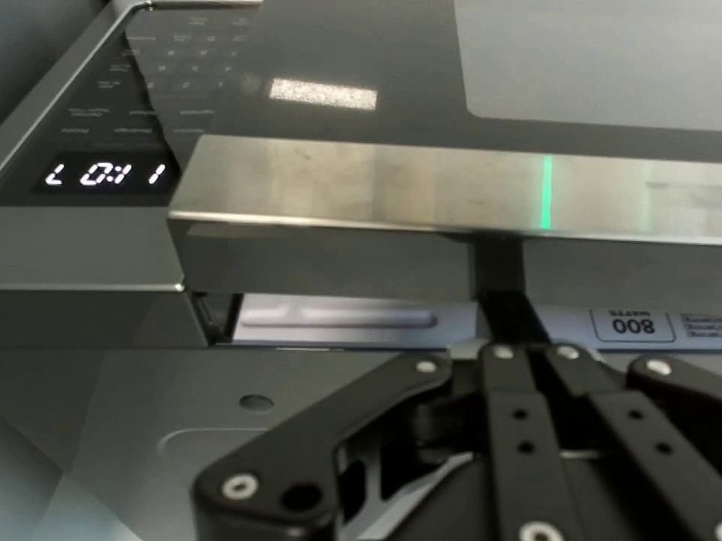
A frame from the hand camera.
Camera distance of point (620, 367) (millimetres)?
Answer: About 186 mm.
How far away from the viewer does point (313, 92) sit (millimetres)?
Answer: About 190 mm.
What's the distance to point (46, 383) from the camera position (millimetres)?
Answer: Depth: 214 mm.
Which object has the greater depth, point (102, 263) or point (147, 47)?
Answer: That would be point (147, 47).
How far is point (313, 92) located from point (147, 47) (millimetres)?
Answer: ~137 mm
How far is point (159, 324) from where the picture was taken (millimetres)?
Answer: Looks like 185 mm.
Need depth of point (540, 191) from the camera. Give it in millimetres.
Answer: Close to 153 mm.
